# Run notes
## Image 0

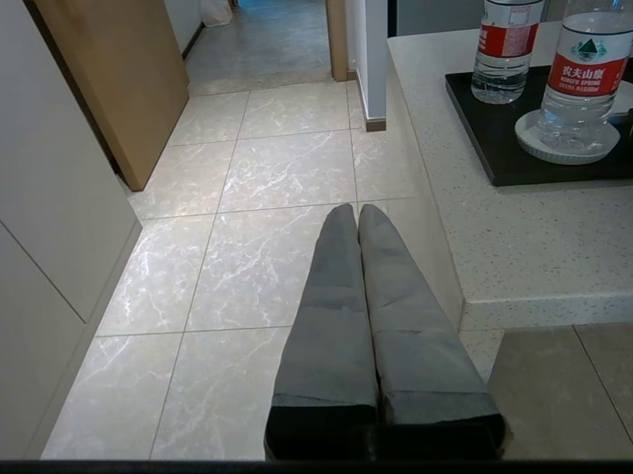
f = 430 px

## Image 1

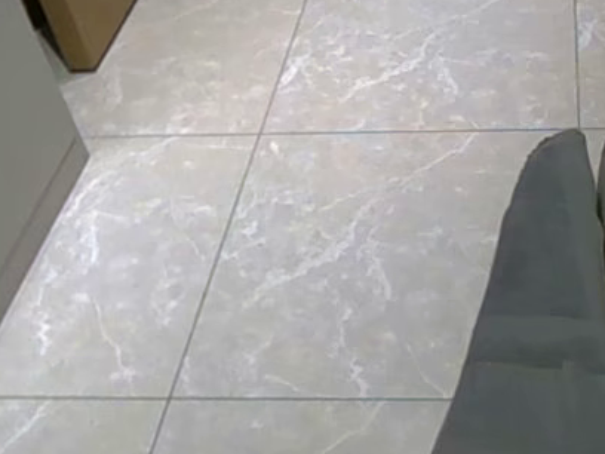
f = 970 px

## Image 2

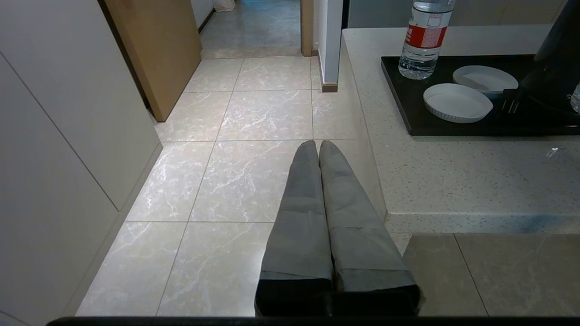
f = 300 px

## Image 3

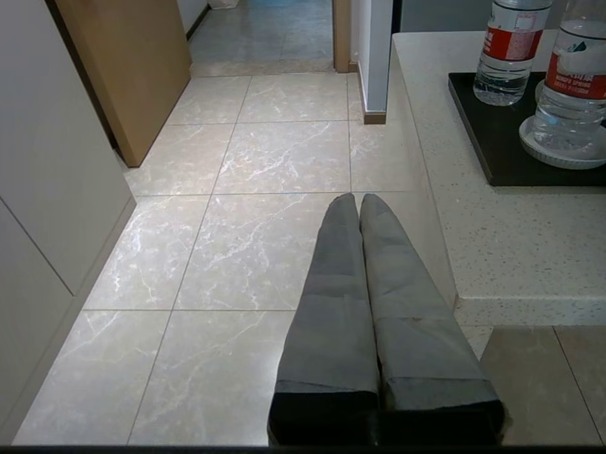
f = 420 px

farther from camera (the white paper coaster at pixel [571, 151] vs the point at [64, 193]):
The point at [64, 193]
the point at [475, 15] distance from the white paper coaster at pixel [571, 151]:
5.1 ft
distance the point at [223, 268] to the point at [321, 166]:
2.4 ft
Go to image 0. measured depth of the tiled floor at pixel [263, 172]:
7.0 ft
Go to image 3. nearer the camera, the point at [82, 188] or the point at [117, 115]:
The point at [82, 188]
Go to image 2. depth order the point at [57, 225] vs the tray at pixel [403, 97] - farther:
The point at [57, 225]
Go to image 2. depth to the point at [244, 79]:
8.3 ft
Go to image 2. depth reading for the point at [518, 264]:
3.8 ft
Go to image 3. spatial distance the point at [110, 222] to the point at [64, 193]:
1.0 ft
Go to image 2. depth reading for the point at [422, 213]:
1.1 ft
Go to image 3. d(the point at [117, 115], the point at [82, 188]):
1.9 ft
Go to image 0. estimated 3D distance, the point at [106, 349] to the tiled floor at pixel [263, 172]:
3.6 ft
